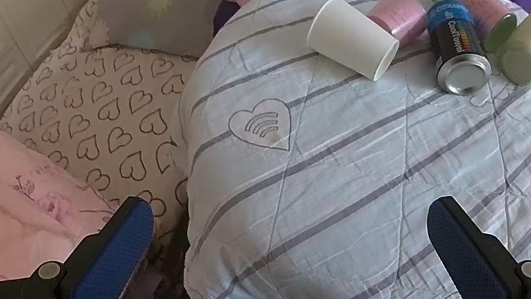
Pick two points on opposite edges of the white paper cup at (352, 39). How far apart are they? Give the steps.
Actual span: about 6.0 cm
Opposite edges: (338, 63), (366, 17)
Span in the image = sqrt((366 - 338)^2 + (63 - 17)^2) = 54 px
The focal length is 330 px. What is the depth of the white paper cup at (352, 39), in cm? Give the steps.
Depth = focal length * actual span / span in the image = 330 * 6.0 / 54 = 36.7 cm
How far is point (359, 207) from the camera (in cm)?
26.8
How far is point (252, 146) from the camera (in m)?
0.315
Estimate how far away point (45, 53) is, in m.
1.496
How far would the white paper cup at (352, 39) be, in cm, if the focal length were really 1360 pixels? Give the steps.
Depth = focal length * actual span / span in the image = 1360 * 6.0 / 54 = 151.1 cm
